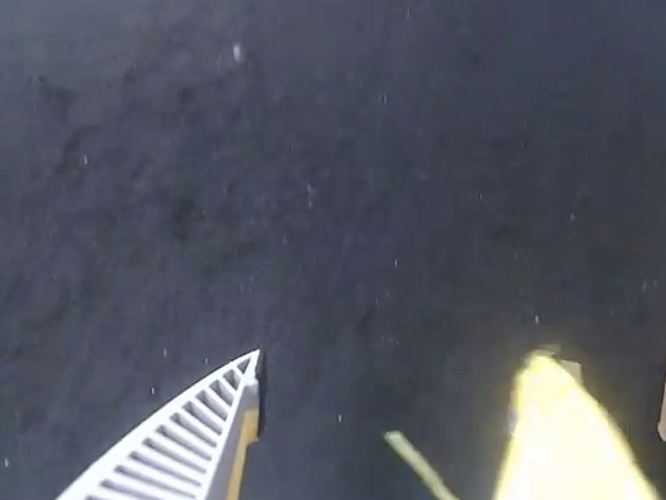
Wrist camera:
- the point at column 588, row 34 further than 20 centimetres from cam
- yep
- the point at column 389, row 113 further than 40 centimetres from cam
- nope
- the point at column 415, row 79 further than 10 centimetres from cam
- yep
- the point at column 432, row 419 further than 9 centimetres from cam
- yep
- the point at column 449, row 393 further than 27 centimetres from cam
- nope
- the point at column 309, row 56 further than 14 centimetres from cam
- yep
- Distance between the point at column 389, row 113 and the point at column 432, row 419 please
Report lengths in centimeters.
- It's about 13.0 centimetres.
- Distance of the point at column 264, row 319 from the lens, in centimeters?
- 19.9 centimetres.
